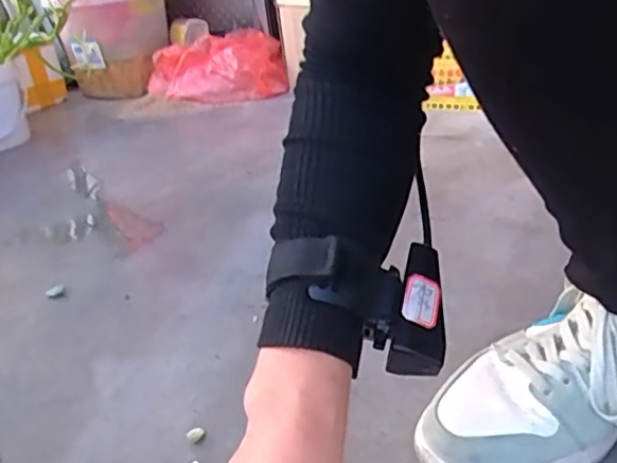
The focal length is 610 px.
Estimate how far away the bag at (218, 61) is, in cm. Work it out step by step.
Endpoints: (148, 83), (284, 62)
Real span ≈ 29.1 cm
Span in the image = √((284 - 148)² + (83 - 62)²) = 138 px
Depth = focal length × real span / span in the image = 610 × 29.1 / 138 = 128.6 cm
